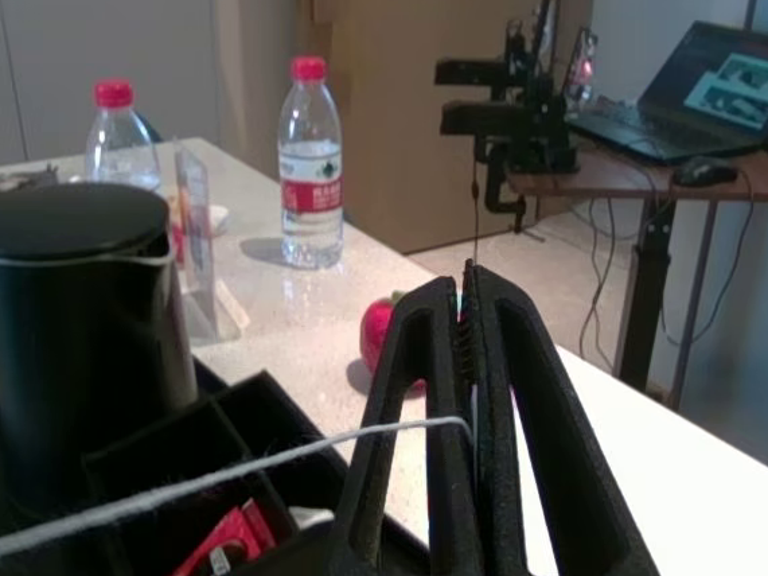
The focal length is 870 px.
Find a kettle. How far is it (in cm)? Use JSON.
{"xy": [70, 333], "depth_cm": 50.2}
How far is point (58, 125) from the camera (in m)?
2.21
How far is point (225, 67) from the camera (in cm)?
247.0
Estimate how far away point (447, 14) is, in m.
2.81
